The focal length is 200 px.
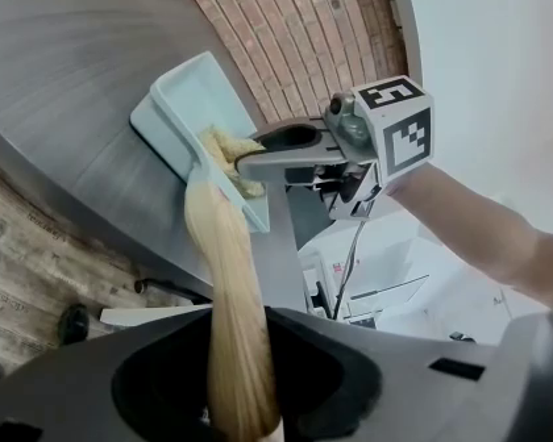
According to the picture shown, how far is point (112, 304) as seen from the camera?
590 mm

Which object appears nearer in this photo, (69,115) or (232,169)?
(69,115)

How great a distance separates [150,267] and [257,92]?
82.0 cm

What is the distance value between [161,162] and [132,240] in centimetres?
6.4

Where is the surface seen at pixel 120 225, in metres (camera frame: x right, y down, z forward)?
(-0.076, 0.003, 0.079)

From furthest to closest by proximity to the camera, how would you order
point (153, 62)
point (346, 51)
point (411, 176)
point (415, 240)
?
point (415, 240), point (346, 51), point (411, 176), point (153, 62)

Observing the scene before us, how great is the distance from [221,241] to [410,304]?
3.716 metres

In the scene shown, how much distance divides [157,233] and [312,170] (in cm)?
13.9

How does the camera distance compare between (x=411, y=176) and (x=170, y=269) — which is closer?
(x=170, y=269)

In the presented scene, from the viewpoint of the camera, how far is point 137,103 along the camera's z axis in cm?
10.7

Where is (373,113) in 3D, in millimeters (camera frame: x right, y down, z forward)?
(83, -87, 150)

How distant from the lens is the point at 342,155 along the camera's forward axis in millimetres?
176

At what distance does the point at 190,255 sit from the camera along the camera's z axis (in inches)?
5.02

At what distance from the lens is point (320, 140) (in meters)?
0.192

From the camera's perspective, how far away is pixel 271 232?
353 mm

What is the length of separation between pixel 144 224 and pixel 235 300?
0.066 meters

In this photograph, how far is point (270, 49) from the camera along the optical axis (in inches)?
23.37

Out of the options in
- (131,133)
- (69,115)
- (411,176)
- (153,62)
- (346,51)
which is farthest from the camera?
(346,51)

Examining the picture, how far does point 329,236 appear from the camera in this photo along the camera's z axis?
144.1 centimetres

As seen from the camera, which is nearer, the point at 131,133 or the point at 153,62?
the point at 131,133

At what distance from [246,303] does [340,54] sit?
92.3 cm

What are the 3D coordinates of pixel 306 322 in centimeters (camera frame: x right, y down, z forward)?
(1.4, 4.4, 8.1)

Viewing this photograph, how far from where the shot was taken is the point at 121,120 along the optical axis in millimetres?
91
